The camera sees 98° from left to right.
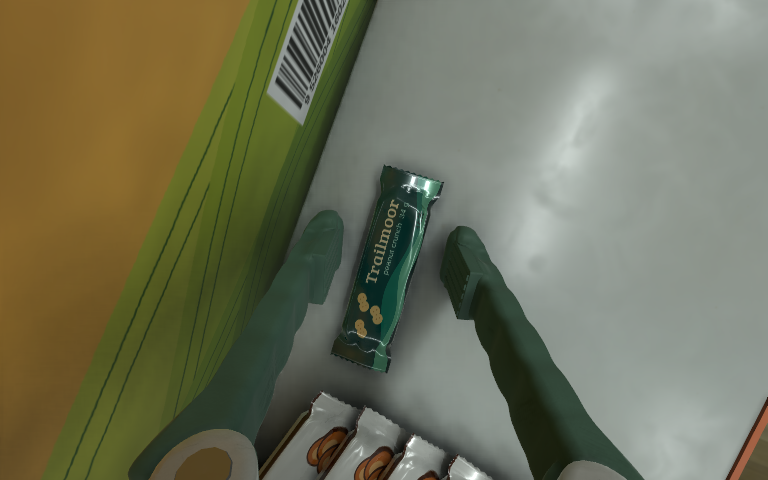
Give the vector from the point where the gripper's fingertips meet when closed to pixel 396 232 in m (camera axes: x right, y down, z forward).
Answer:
(0.002, -0.008, -0.003)

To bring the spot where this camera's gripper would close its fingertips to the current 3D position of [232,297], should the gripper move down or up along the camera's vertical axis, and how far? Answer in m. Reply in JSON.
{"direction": "down", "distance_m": 0.022}

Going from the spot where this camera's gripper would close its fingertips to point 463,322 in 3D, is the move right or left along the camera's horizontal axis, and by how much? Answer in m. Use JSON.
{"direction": "right", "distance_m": 0.039}

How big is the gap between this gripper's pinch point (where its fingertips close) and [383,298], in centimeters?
2.7

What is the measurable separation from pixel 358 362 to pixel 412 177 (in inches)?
4.08

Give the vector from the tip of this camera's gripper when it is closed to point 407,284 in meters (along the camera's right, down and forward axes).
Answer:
(0.007, 0.019, -0.001)

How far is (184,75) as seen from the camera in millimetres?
78

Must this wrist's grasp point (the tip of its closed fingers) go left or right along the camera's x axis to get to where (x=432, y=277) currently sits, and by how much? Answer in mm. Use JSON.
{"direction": "right", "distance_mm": 22}

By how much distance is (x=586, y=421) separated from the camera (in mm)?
84

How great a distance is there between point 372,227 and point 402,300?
0.135 ft

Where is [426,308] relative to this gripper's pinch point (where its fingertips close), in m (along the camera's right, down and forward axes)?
(0.019, 0.034, 0.012)

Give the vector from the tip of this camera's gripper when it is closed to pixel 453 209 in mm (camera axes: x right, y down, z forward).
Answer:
(33, -21, 8)

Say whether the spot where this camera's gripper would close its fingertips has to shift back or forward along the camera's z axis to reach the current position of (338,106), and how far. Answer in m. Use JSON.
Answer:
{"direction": "forward", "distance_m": 0.025}

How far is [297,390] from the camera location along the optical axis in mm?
196

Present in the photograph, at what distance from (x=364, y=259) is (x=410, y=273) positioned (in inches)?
0.98

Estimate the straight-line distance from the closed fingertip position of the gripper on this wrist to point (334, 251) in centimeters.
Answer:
3.4

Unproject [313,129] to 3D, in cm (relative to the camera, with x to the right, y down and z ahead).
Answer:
(-3.7, -5.7, 17.6)

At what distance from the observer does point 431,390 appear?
192 mm

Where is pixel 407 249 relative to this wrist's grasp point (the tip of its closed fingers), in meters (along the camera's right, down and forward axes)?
(0.007, 0.001, -0.003)

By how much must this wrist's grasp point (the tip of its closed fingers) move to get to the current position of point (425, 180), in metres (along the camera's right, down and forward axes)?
(0.017, -0.036, 0.001)
